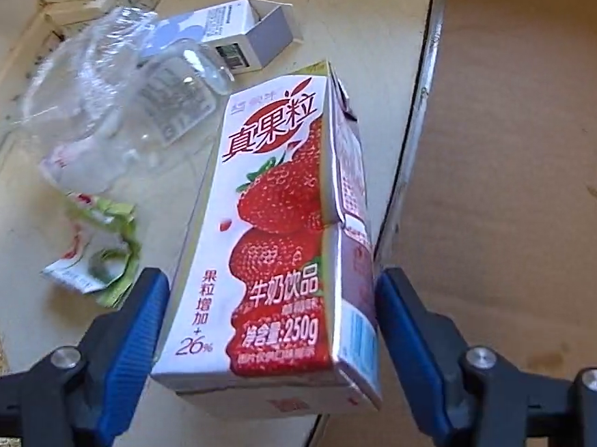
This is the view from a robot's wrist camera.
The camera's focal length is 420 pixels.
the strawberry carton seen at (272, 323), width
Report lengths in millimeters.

About 54mm.

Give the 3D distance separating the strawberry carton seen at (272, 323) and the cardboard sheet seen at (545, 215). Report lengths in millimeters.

About 151mm.

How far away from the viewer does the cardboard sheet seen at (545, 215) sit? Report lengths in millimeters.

About 167mm.

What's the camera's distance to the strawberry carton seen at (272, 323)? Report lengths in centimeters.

About 9.2cm.

